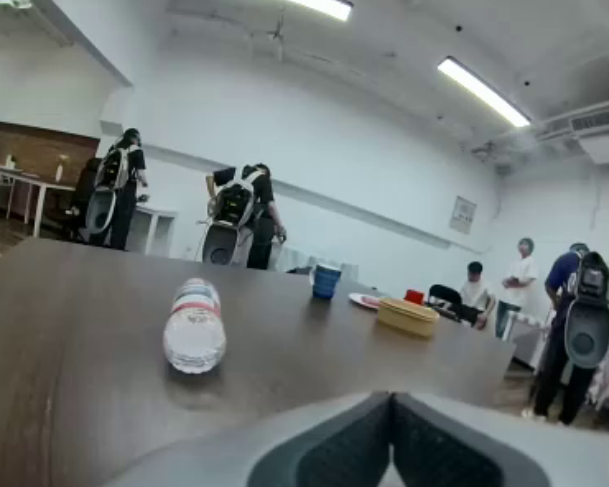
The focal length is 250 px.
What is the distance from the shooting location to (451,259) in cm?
357.8

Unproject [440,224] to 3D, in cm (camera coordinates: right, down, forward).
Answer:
(208.9, -34.0, 348.7)

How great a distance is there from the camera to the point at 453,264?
3583 millimetres

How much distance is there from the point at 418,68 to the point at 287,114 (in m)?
1.763

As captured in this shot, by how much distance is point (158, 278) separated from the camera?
19.90 inches

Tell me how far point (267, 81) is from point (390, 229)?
2671mm

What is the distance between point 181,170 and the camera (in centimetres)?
320.7

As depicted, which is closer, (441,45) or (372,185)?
(441,45)

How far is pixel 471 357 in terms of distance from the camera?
0.425 m

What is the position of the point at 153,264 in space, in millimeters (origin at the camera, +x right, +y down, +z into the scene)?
(-366, 42, 597)

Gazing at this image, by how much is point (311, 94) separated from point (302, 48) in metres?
0.614

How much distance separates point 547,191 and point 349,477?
4.394 m

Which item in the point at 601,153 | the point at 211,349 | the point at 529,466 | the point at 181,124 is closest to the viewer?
the point at 529,466

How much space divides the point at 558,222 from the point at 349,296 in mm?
3602

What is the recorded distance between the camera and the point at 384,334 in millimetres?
495

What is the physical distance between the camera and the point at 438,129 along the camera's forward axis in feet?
11.076

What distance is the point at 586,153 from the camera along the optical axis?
194.0 centimetres

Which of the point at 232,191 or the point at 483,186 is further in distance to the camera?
the point at 483,186

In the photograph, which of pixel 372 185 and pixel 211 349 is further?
pixel 372 185

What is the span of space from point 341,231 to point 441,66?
2.310 metres

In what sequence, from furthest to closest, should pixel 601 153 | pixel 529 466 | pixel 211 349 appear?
pixel 601 153
pixel 211 349
pixel 529 466

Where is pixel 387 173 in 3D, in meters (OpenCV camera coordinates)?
(1.142, -1.030, 3.379)

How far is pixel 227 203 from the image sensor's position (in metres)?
2.365
